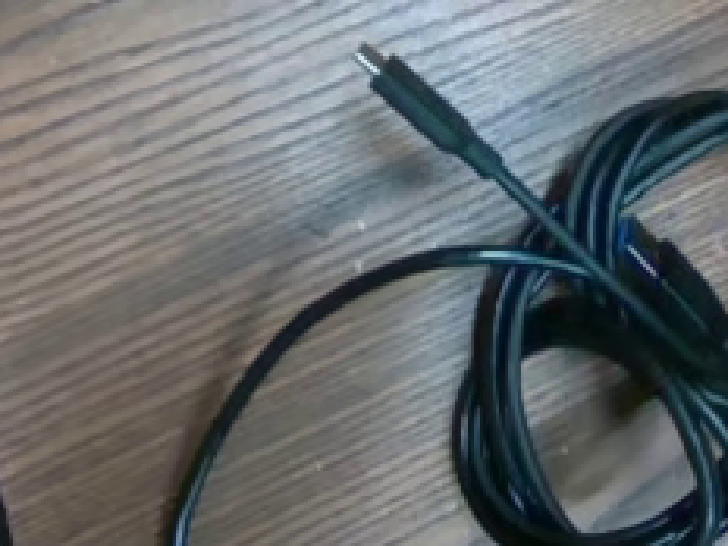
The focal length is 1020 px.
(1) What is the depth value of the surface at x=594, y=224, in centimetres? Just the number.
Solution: 24.1
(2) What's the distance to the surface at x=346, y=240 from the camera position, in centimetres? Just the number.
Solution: 26.9
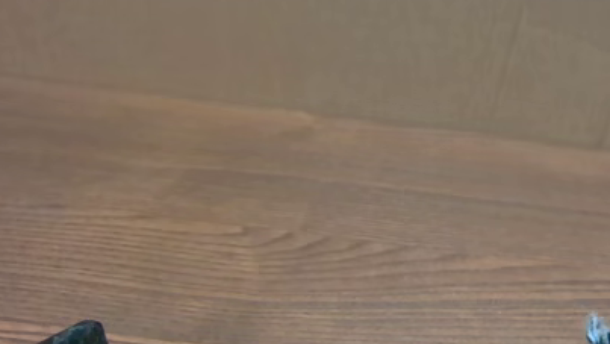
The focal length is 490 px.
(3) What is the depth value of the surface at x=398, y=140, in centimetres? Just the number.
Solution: 57.0
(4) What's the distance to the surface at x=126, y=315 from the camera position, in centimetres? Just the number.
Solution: 32.3
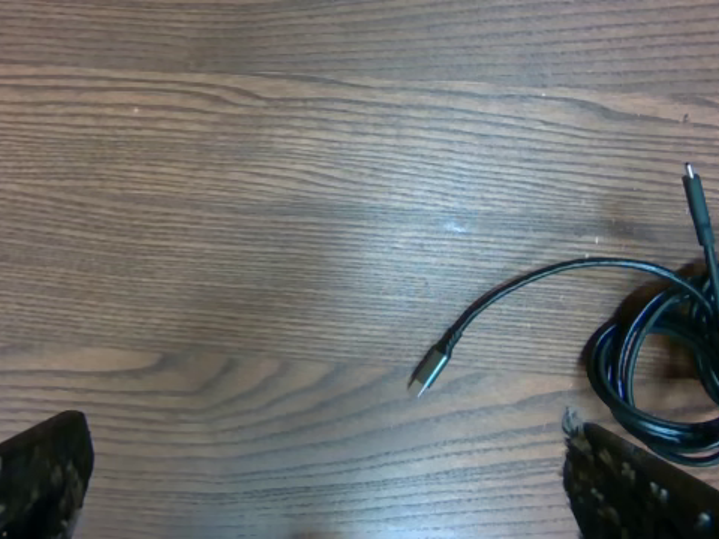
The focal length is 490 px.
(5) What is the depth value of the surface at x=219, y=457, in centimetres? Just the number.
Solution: 27.6
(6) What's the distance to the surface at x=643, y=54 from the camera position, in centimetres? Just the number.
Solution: 28.1
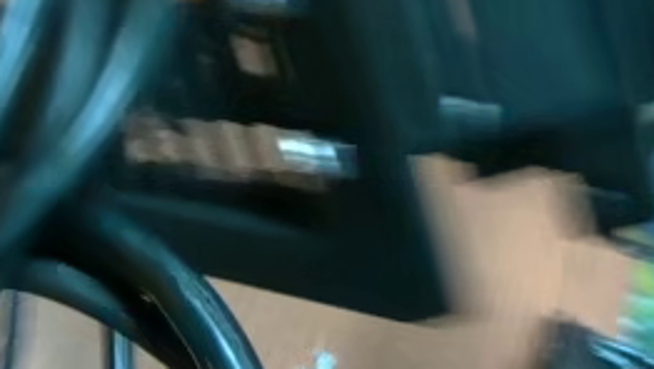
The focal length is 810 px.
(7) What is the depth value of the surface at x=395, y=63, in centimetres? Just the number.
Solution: 9.2
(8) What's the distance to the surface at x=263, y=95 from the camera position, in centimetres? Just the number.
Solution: 10.3
